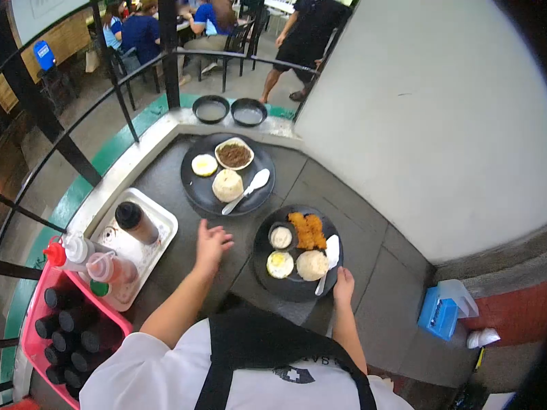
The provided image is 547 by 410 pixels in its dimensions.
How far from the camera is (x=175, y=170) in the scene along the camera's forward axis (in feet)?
1.823

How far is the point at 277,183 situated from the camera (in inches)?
24.93

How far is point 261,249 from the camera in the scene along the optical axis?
53.9 cm

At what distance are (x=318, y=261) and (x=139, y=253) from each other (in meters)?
0.469

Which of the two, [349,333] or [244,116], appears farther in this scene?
[244,116]

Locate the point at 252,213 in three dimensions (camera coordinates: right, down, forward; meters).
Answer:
(-0.056, 0.024, 0.577)

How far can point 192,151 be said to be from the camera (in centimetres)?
58.4

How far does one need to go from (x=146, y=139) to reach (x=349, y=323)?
30.02 inches

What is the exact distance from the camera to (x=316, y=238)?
58.2 cm

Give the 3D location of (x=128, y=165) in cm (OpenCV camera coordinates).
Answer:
(-39.9, -11.6, 47.7)

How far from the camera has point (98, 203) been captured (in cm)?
41.1

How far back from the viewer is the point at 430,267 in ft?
2.370

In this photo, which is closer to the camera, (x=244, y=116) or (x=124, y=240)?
(x=124, y=240)

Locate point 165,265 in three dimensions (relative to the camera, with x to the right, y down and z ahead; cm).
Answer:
(-27.2, 15.4, 46.8)

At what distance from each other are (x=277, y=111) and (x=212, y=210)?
0.435 meters

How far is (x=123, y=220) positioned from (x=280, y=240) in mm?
384

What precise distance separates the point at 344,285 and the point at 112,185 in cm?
69.2

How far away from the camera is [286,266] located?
1.771ft

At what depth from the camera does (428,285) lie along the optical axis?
678 mm

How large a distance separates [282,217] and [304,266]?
0.146 metres

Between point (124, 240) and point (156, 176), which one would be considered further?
point (156, 176)
